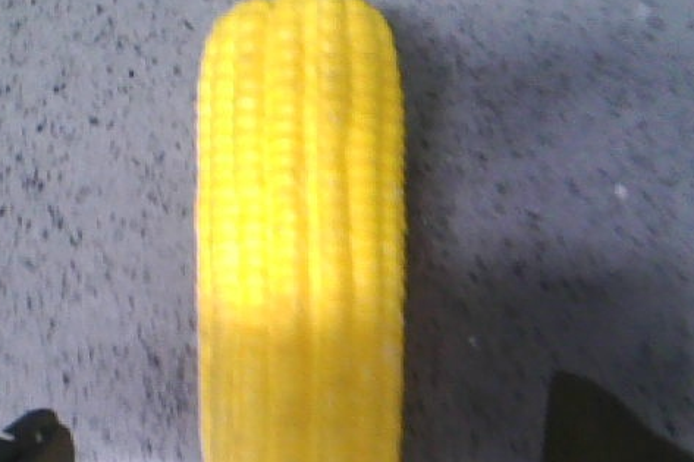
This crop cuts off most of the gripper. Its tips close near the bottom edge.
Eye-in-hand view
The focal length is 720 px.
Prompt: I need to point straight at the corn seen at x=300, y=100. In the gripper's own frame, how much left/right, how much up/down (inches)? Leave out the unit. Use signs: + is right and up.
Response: [-0.1, 1.9]

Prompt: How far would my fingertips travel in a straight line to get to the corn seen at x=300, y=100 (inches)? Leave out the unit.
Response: 3.2

